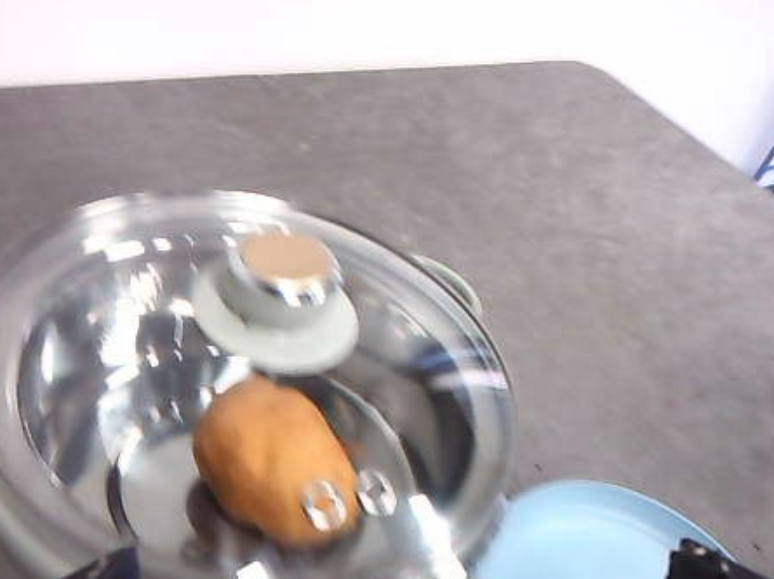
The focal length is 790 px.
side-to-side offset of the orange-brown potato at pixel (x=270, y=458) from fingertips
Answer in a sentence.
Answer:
The side offset from the fingertips to the orange-brown potato at pixel (x=270, y=458) works out to 6.3 centimeters left.
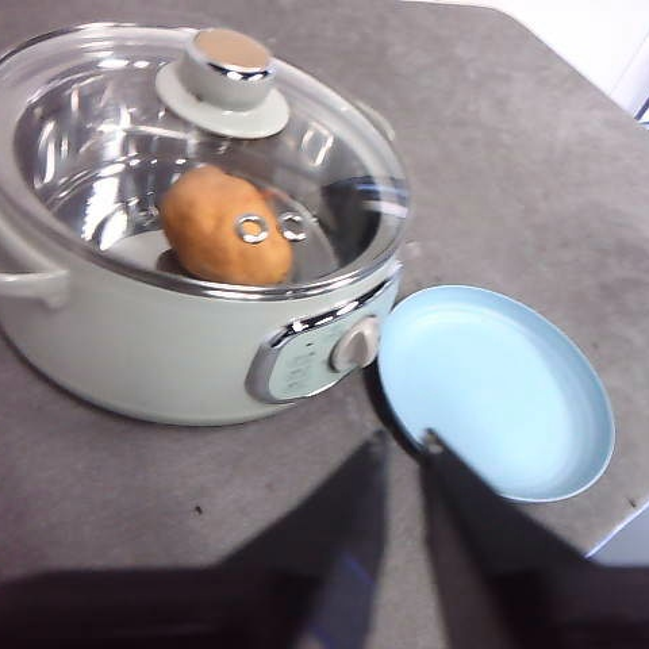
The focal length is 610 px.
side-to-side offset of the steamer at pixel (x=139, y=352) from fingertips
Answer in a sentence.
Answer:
The side offset from the fingertips to the steamer at pixel (x=139, y=352) works out to 13.4 centimeters left.
